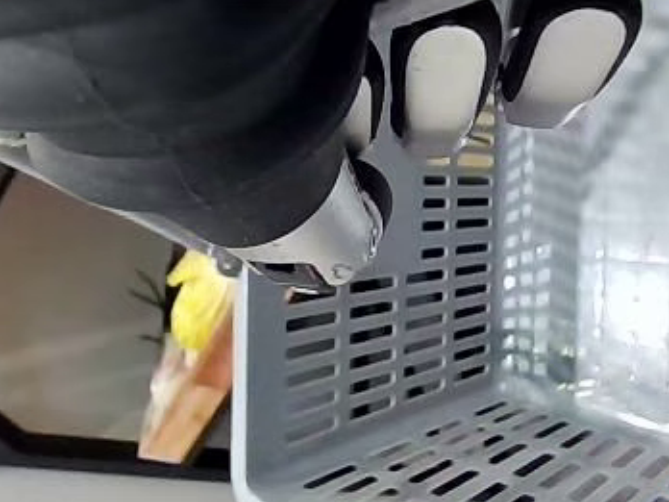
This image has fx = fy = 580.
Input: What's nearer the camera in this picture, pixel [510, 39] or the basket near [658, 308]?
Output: pixel [510, 39]
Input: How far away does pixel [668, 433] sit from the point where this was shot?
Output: 295 millimeters
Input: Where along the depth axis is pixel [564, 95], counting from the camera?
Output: 105 millimeters
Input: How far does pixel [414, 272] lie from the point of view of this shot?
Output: 314 millimeters
